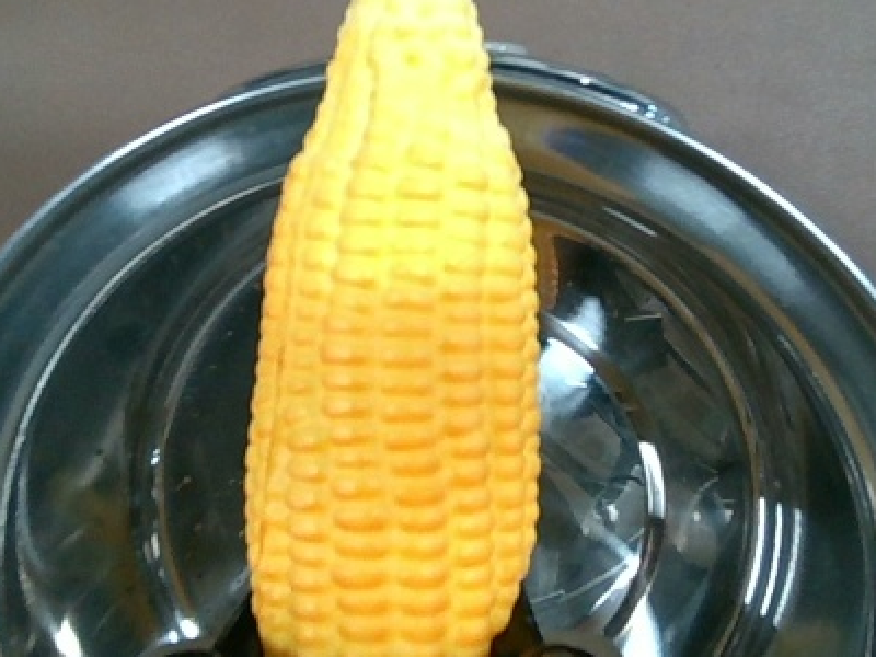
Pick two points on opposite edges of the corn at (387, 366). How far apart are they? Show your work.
Physical size ≈ 4.1 cm
Opposite edges: (257, 366), (535, 366)
Size in the image = 535 - 257 = 278 px
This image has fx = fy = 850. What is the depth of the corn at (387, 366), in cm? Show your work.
Depth = focal length × physical size / size in the image = 850 × 4.1 / 278 = 12.5 cm
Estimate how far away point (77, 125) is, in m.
0.312
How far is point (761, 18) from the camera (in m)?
0.282
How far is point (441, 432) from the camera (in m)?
0.120
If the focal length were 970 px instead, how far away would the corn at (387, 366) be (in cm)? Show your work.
Depth = focal length × physical size / size in the image = 970 × 4.1 / 278 = 14.3 cm
